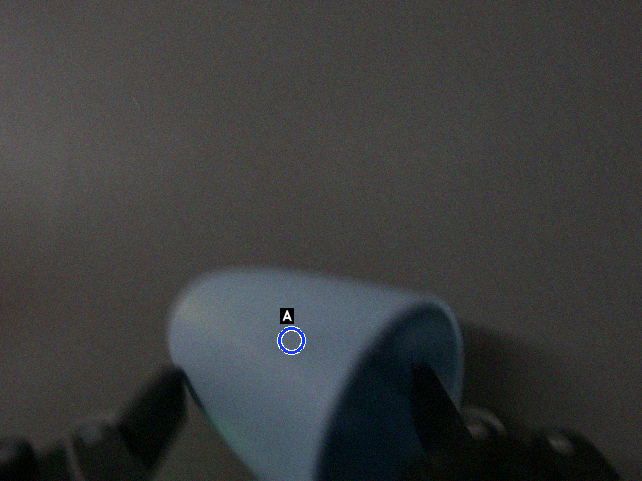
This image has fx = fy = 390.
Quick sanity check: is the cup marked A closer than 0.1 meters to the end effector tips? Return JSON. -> {"result": true}
